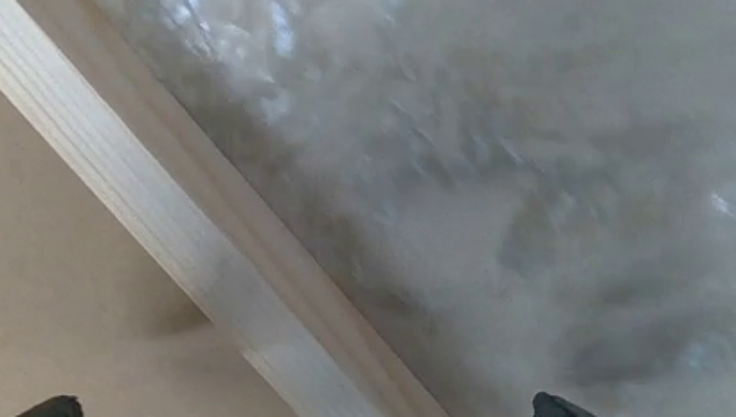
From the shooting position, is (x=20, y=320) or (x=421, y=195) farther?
(x=20, y=320)

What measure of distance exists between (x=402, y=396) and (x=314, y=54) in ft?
0.226

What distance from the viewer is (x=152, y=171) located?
14.2cm

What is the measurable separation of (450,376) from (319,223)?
1.66 inches

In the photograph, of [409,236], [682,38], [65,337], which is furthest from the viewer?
[65,337]

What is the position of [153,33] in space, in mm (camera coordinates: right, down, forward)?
(-40, -32, 145)

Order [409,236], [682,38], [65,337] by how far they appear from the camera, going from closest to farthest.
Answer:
[682,38]
[409,236]
[65,337]

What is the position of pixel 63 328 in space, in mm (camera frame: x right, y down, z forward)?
(-69, 27, 171)

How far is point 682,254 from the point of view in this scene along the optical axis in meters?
0.143

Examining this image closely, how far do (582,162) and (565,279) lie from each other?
0.90 inches

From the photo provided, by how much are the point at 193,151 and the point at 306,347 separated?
43mm

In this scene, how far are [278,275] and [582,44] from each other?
67 mm

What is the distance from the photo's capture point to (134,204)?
5.75 inches

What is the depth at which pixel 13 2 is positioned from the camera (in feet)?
0.445

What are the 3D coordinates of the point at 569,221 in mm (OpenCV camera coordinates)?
(36, 3, 145)

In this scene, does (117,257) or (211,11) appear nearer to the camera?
(211,11)

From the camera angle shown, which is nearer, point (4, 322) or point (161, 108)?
point (161, 108)

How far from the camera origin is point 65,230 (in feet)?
0.531

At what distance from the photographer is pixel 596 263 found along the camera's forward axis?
0.147 meters

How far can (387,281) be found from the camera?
0.510ft

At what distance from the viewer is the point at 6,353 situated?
6.94 inches

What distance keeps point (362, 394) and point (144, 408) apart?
59mm

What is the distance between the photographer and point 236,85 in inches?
5.74
